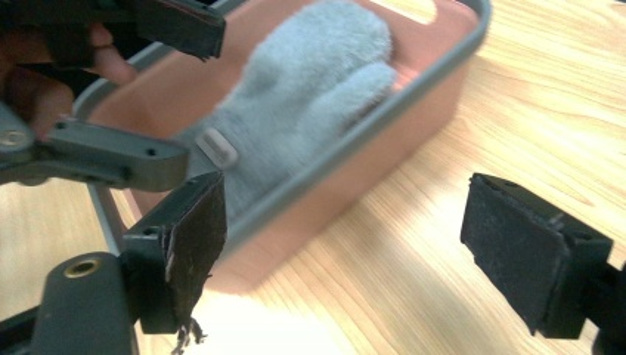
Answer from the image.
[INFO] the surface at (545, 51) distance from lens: 276 millimeters
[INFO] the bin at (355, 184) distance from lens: 220 millimeters
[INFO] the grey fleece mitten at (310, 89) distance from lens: 228 millimeters
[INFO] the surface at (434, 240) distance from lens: 218 millimeters
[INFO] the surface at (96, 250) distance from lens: 279 millimeters
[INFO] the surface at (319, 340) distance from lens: 203 millimeters
